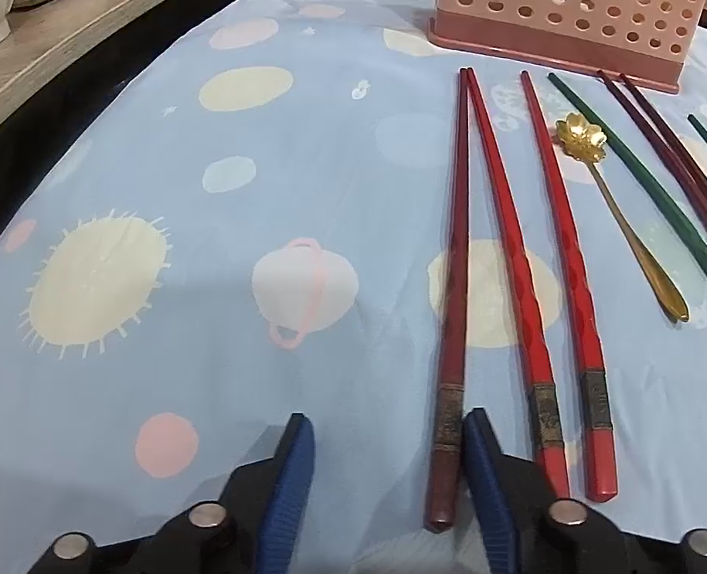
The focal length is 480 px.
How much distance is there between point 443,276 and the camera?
6.22 inches

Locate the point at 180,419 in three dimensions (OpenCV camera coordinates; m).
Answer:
(-0.051, 0.038, 0.128)

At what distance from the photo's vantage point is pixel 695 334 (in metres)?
0.14

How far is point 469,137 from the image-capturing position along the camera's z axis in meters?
0.21

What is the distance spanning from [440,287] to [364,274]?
0.084 feet

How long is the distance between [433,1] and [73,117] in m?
0.29

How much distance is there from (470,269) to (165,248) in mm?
112

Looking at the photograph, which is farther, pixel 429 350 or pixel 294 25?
pixel 294 25

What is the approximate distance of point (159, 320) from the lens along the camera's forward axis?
5.91 inches

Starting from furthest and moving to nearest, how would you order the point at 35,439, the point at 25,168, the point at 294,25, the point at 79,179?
1. the point at 294,25
2. the point at 25,168
3. the point at 79,179
4. the point at 35,439

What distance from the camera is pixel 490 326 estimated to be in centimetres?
14.5

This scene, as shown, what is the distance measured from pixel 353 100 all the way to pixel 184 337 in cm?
15.0

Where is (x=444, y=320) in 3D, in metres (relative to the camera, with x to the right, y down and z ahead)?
(0.028, 0.011, 0.146)

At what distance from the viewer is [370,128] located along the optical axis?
213 millimetres

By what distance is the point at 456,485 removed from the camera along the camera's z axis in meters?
0.11

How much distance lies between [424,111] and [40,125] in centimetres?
24.1

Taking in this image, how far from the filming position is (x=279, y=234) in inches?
6.78

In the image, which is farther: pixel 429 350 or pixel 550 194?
pixel 550 194

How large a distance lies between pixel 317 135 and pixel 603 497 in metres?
0.18

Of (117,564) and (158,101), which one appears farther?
(158,101)

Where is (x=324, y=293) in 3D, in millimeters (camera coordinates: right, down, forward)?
(-10, 2, 155)

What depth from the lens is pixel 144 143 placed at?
0.22m

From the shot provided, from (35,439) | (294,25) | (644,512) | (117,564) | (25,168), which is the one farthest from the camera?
(294,25)
